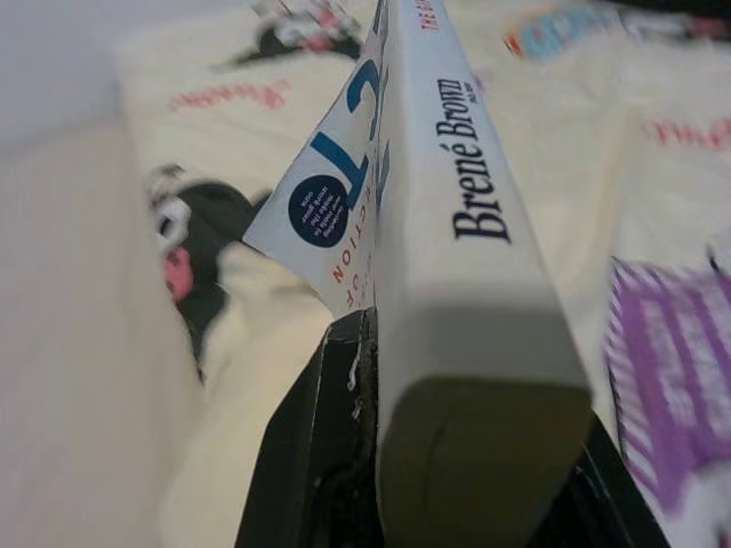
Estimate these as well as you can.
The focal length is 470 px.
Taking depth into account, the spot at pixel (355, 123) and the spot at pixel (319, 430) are 120 mm apart.
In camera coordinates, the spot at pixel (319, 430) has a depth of 62 mm.
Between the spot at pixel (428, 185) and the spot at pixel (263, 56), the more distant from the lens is the spot at pixel (263, 56).
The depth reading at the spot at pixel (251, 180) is 409 mm.
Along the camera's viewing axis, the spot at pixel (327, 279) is 168 mm out.
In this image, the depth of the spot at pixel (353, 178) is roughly 162 mm.
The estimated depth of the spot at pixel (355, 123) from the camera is 158 mm.
